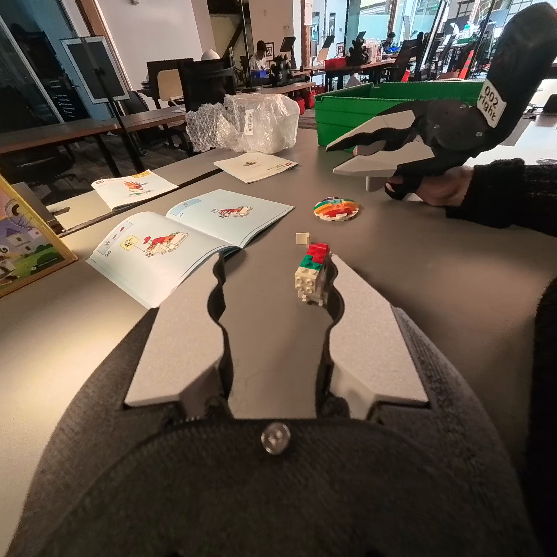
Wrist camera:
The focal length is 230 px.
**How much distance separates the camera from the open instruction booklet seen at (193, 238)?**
28.8cm.

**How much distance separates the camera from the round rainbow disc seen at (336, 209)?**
33.2cm.

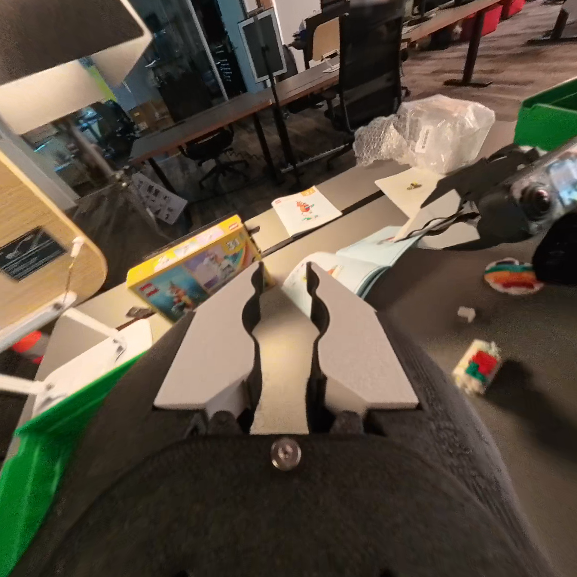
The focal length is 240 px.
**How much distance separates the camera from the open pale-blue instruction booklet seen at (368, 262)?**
37.1cm.

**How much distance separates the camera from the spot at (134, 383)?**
6.8cm.

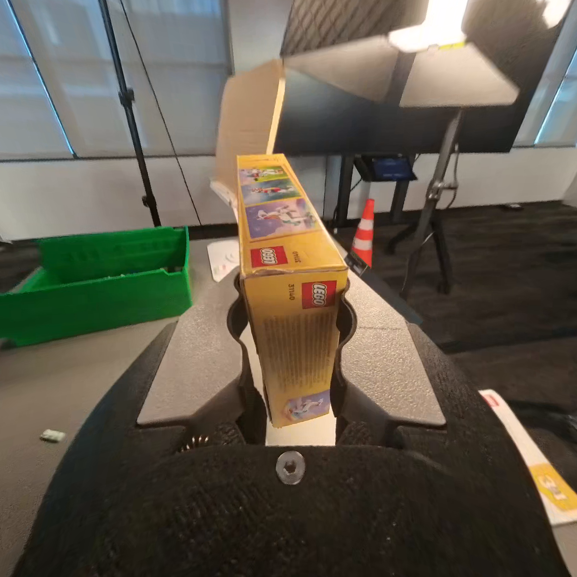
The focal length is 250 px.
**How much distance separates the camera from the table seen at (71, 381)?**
35.5cm.

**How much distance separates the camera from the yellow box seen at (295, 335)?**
12.6cm.

